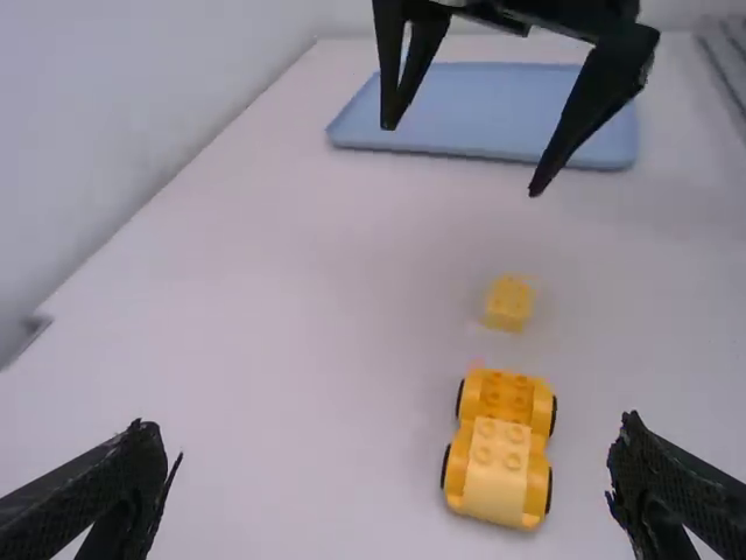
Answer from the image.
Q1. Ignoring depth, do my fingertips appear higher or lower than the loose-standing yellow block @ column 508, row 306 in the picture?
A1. Lower.

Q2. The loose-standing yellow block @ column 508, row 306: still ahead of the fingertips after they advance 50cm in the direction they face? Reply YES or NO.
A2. NO.

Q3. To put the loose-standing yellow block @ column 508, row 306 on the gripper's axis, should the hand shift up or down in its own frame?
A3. Down.

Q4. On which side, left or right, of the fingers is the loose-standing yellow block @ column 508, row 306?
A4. Right.

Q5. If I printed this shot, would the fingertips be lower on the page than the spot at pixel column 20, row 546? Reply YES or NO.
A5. NO.

